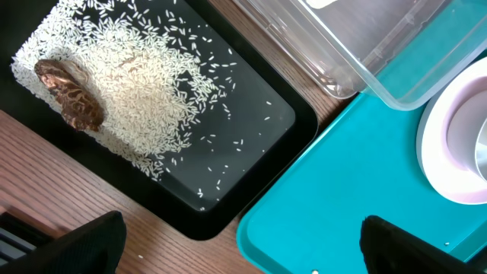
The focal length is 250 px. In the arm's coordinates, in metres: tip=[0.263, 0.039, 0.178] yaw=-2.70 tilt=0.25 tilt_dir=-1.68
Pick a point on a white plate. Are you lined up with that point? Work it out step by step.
White plate: pixel (455, 182)
Where the gripper would land: (221, 127)
Gap right in the image ~ 0.303 m
Gap up in the image ~ -0.076 m
Image right, in the arm's axes = (cos(yaw), sin(yaw)) = (cos(-2.70), sin(-2.70)) = (-0.904, -0.427)
Image up, in the arm's axes = (-sin(yaw), cos(yaw)) = (0.427, -0.904)
Move = gap right * image right + gap up * image up = 0.303 * (-0.904, -0.427) + (-0.076) * (0.427, -0.904) = (-0.306, -0.061) m
Goal = tip + move = (0.263, 0.039) + (-0.306, -0.061) = (-0.043, -0.022) m
Length of the move = sqrt((-0.306)**2 + (-0.061)**2) = 0.312 m
Lined up (within 0.02 m)? 0.312 >= 0.02, so no
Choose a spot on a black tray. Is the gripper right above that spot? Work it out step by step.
Black tray: pixel (198, 216)
Where the gripper would land: (221, 127)
Gap right in the image ~ -0.028 m
Gap up in the image ~ -0.108 m
Image right, in the arm's axes = (cos(yaw), sin(yaw)) = (cos(-2.70), sin(-2.70)) = (-0.904, -0.427)
Image up, in the arm's axes = (-sin(yaw), cos(yaw)) = (0.427, -0.904)
Move = gap right * image right + gap up * image up = -0.028 * (-0.904, -0.427) + (-0.108) * (0.427, -0.904) = (-0.021, 0.110) m
Goal = tip + move = (0.263, 0.039) + (-0.021, 0.110) = (0.242, 0.149) m
Length of the move = sqrt((-0.021)**2 + 0.110**2) = 0.112 m
Lined up (within 0.02 m)? 0.112 >= 0.02, so no
